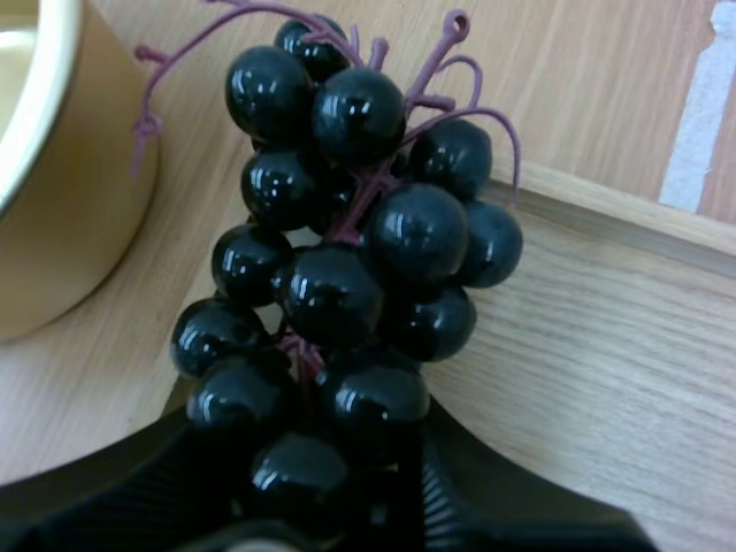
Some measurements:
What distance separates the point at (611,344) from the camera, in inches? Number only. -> 5.1
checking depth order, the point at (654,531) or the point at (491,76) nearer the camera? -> point at (654,531)
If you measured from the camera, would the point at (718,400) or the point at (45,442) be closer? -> point at (718,400)
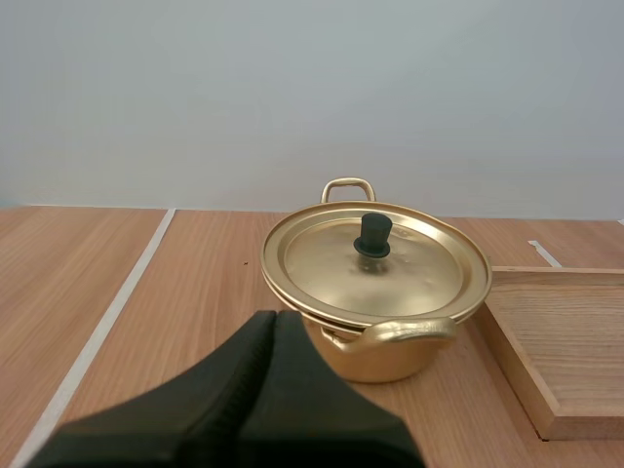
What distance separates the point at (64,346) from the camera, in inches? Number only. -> 11.4
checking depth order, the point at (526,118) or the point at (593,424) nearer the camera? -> point at (593,424)
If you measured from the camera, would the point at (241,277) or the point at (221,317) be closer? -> point at (221,317)
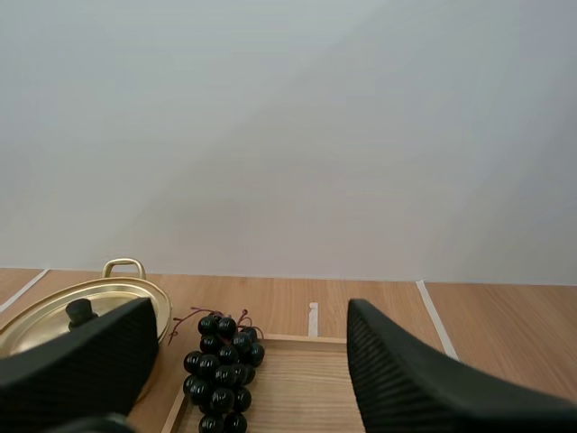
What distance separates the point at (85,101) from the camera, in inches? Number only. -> 17.7
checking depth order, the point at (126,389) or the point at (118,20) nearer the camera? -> point at (126,389)
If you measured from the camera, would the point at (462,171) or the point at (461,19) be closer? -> point at (461,19)
